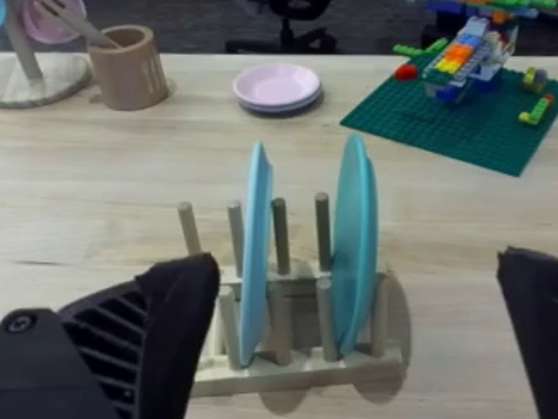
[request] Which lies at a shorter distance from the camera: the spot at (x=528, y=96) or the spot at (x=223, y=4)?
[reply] The spot at (x=528, y=96)
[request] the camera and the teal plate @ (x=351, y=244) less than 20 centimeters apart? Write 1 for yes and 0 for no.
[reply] 0
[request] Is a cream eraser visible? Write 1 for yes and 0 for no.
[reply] 0
